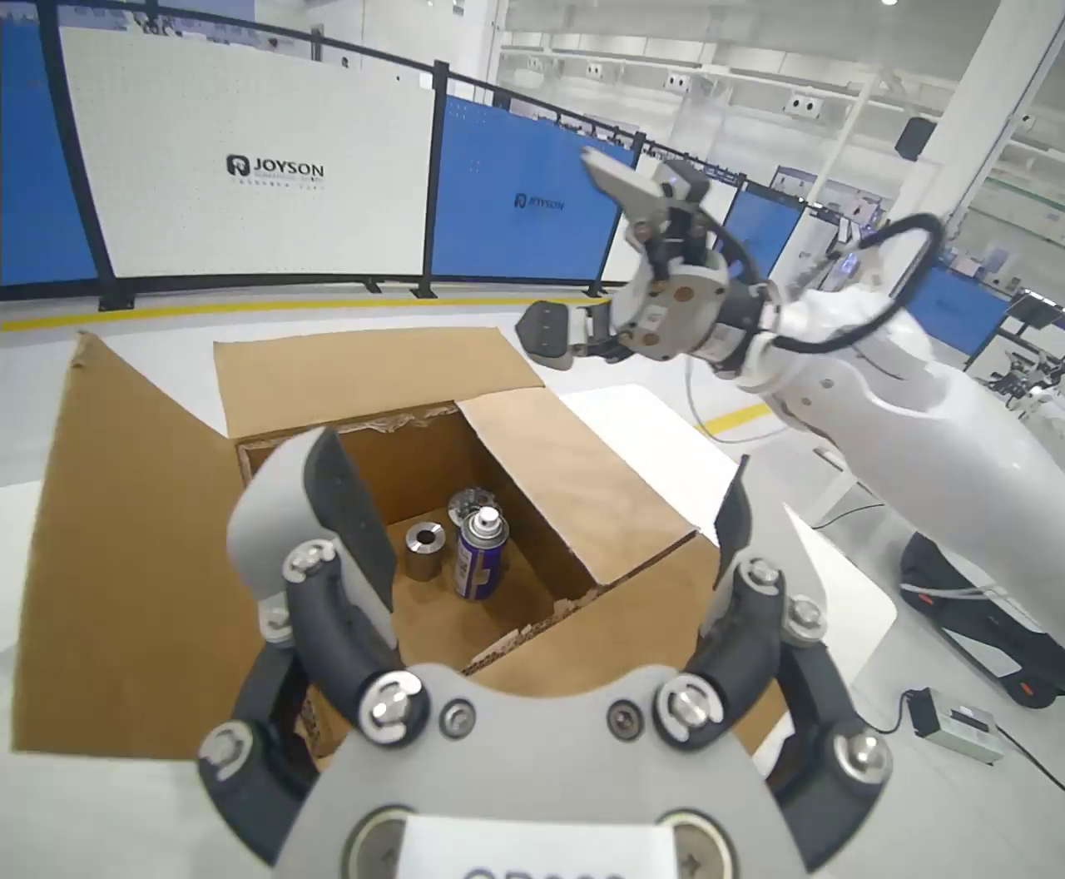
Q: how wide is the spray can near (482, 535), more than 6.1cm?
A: No.
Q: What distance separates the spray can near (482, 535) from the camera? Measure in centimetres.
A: Roughly 35.1cm.
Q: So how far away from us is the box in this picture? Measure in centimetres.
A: Roughly 13.0cm.
